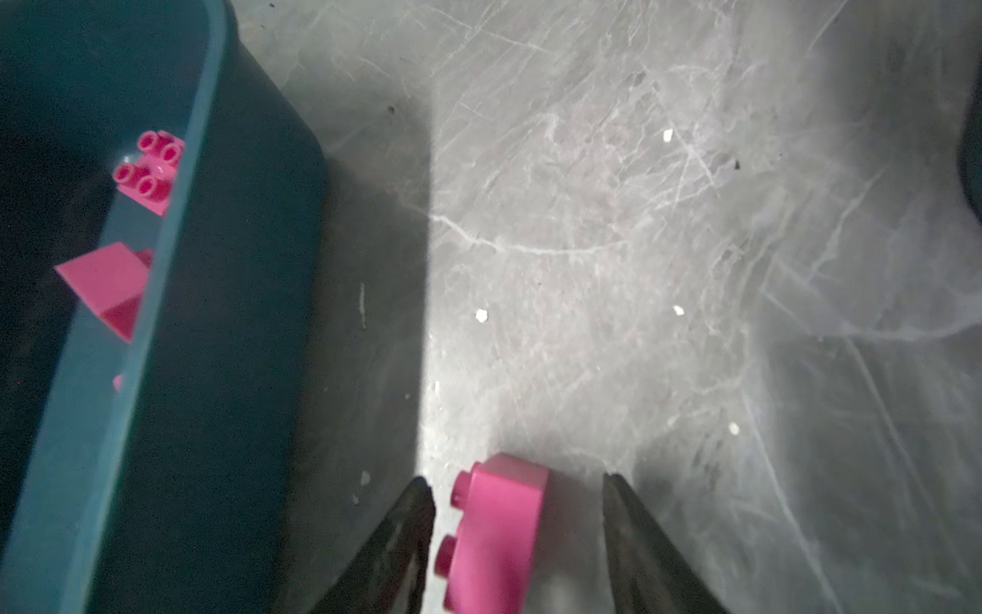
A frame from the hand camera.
**Question:** Is the shallow dark teal plastic bin @ (144, 527) positioned to the left or right of the gripper in this frame?
**Answer:** left

**Question:** how much to nudge the hand left or right for the glossy studded pink brick @ (482, 564)
Give it in m.
**Answer:** 0.007m left

**Question:** How far into the scene is the shallow dark teal plastic bin @ (144, 527), counting from the camera? Give it in m.
**Answer:** 0.078m

